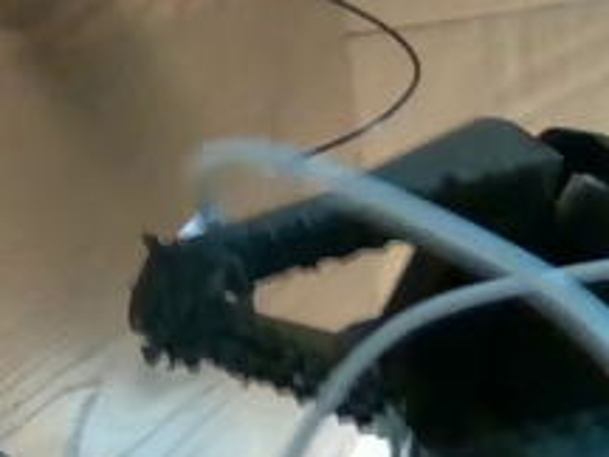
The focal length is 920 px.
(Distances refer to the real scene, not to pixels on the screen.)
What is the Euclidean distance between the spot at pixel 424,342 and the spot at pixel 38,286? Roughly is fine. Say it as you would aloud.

Twenty-nine centimetres.

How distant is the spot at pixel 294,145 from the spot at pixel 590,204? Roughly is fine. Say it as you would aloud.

Sixty-one centimetres.

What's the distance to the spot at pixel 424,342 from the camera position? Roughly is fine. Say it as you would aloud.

Nineteen centimetres.

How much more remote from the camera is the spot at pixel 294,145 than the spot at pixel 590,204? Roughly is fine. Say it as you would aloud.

Sixty-one centimetres.

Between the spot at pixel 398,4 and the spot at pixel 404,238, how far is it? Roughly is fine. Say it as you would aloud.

Seventy-eight centimetres.

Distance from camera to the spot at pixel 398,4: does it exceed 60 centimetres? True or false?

True.

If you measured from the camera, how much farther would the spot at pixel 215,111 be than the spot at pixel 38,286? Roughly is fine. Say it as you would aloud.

Twenty centimetres.

